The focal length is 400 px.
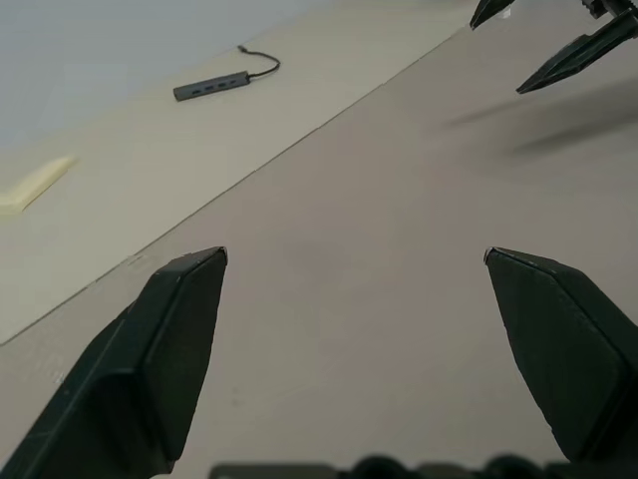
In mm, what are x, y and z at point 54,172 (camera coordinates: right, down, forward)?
(-315, -81, 464)

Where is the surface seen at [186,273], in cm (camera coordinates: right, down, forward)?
(-2.6, 0.7, 7.7)

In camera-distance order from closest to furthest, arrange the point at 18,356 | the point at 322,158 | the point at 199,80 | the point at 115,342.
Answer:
the point at 115,342 → the point at 18,356 → the point at 322,158 → the point at 199,80

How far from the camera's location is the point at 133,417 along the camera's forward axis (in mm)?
62

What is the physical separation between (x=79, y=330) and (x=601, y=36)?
41.6cm

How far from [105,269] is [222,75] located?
16.72 inches

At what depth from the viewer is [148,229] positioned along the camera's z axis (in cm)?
33.7

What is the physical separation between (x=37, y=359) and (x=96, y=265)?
0.08 m

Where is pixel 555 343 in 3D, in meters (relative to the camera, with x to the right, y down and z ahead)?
(0.045, 0.020, 0.074)

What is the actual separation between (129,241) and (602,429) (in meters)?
0.34

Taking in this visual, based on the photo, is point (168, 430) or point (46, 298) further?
point (46, 298)

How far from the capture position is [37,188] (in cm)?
44.2

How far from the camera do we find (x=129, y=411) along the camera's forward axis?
6.1cm

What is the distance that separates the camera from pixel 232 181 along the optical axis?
36.5 centimetres

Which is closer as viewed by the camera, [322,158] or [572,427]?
[572,427]

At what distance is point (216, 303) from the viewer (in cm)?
9.3

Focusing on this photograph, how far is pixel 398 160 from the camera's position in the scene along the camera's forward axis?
1.089 ft

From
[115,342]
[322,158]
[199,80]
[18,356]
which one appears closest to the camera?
[115,342]

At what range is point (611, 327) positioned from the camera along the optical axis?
0.06m

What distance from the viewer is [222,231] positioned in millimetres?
306

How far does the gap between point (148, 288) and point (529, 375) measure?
0.261 ft

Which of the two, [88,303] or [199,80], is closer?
[88,303]

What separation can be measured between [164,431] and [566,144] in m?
0.35
